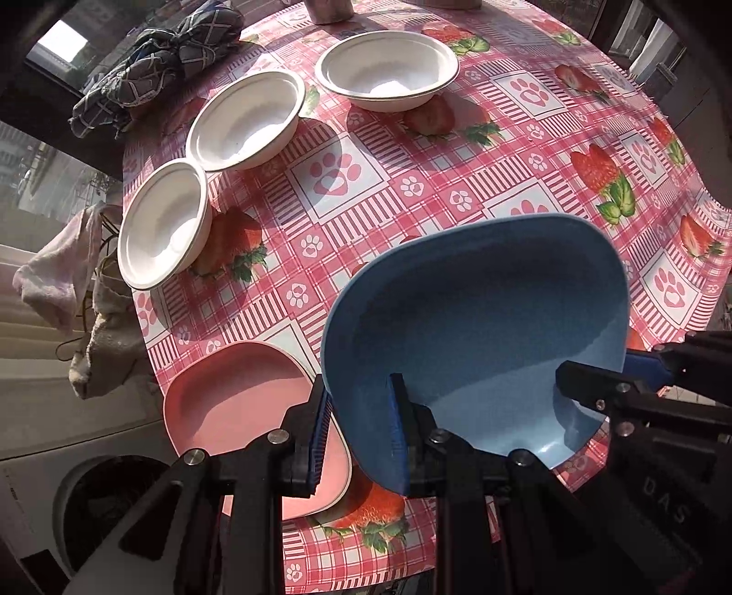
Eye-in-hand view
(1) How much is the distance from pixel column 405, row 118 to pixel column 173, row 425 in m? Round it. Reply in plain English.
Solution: roughly 0.34 m
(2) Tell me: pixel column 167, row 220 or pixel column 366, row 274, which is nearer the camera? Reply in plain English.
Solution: Pretty sure it's pixel column 366, row 274.
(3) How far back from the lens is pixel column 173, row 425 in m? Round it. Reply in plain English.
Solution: 0.19 m or so.
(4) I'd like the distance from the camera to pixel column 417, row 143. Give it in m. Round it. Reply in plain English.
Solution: Somewhere near 0.21 m.
